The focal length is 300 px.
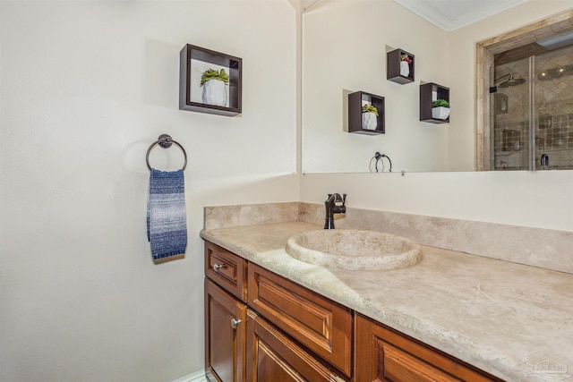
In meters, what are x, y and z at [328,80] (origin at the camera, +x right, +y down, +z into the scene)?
(0.23, -0.61, 1.66)

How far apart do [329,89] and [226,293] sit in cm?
117

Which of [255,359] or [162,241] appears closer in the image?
[255,359]

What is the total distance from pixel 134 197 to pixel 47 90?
0.49 m

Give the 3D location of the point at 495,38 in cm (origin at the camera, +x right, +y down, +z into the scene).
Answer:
(69, -50, 99)

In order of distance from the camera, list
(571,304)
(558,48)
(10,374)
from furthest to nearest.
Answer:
1. (10,374)
2. (558,48)
3. (571,304)

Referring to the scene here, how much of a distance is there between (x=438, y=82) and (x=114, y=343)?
1671 millimetres

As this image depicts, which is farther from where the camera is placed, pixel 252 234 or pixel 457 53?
pixel 252 234

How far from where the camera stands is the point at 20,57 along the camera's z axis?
107cm

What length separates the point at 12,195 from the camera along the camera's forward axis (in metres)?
1.06

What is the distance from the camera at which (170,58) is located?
4.44 ft

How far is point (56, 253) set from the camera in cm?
114

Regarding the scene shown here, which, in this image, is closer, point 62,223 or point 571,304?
point 571,304

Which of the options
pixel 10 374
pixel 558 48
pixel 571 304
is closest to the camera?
pixel 571 304

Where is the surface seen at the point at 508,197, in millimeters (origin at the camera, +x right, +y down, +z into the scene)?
(693, 20, 936)

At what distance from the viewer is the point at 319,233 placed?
4.12 ft

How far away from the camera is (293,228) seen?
152cm

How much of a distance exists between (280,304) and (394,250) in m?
0.47

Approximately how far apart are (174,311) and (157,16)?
1.33 meters

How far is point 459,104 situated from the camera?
3.49ft

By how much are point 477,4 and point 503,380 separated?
114 centimetres

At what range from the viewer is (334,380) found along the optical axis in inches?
28.8

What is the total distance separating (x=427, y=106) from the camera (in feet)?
3.87
